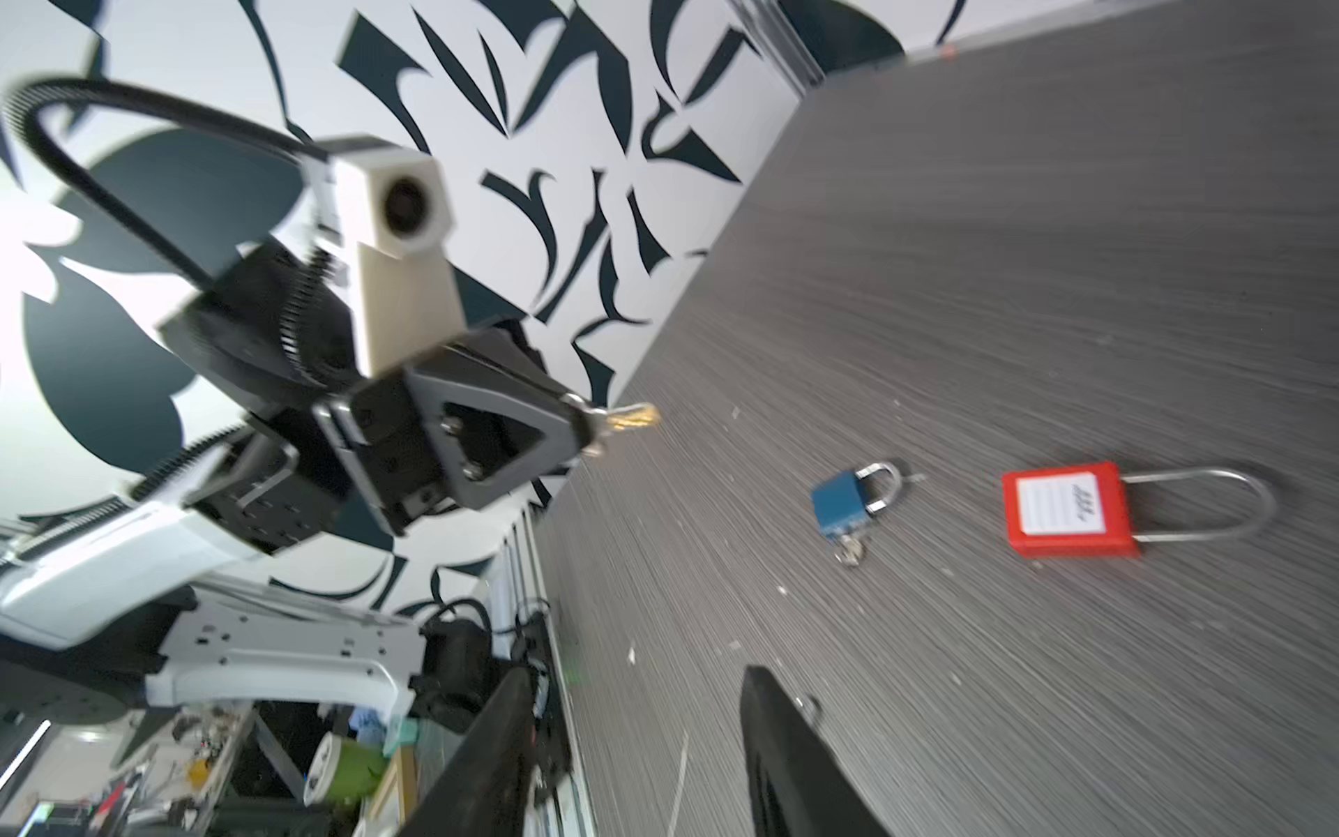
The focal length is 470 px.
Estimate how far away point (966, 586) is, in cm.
26.6
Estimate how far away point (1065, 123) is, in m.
0.332
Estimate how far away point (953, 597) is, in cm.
26.9
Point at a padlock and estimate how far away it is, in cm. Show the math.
Position in the image: (844, 510)
Opposite edges: (819, 486), (872, 517)
Size in pixels = √((872 - 819)² + (517 - 486)²) = 61 px
Actual size ≈ 4.1 cm
Distance from the camera = focal length · actual size / size in pixels = 470 · 4.1 / 61 = 31.6 cm
